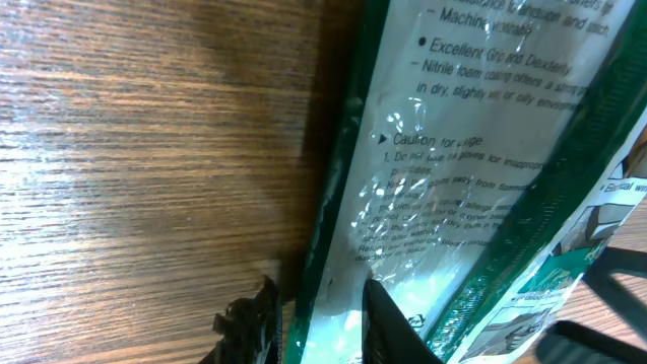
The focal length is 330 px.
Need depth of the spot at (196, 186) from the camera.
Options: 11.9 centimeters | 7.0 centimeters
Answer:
7.0 centimeters
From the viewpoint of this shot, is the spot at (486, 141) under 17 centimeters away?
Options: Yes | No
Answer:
Yes
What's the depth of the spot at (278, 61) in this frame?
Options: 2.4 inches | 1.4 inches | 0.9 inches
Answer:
2.4 inches
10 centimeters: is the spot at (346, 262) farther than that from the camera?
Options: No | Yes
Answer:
No
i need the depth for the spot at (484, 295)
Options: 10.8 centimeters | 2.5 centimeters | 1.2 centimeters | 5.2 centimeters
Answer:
10.8 centimeters
